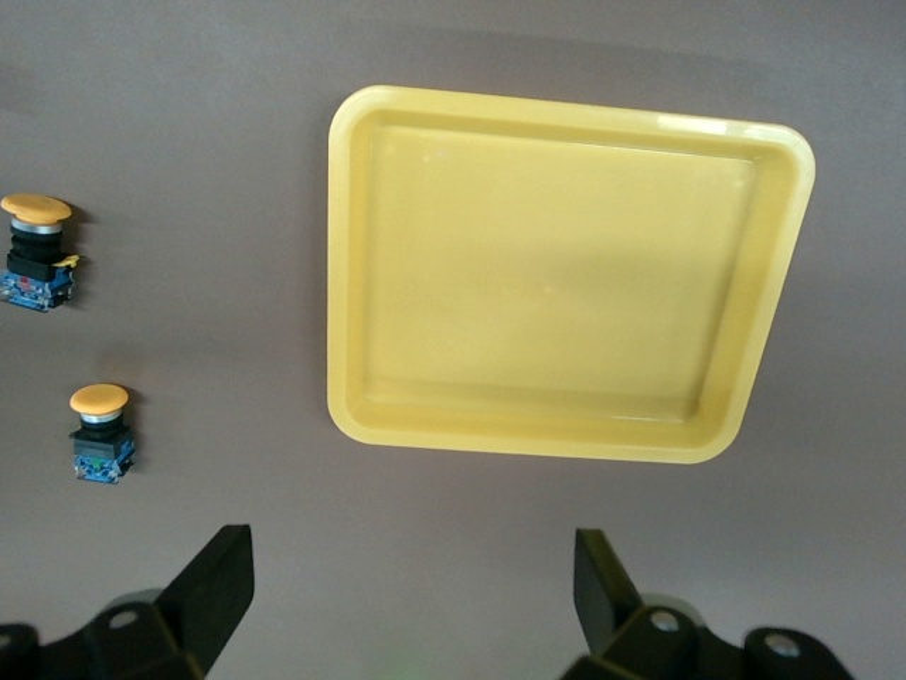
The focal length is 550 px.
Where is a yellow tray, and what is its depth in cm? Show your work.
Location: (558, 272)
Edges: (328, 260), (777, 300)
Apparent span = sqrt((777 - 328)**2 + (300 - 260)**2) = 451 px
Physical span ~ 33.0 cm
Depth = focal length * physical span / apparent span = 550 * 33.0 / 451 = 40.2 cm
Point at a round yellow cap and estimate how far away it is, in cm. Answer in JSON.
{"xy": [95, 400], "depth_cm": 42.8}
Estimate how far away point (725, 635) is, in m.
0.55
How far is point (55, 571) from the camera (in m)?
0.52
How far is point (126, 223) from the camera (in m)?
0.41
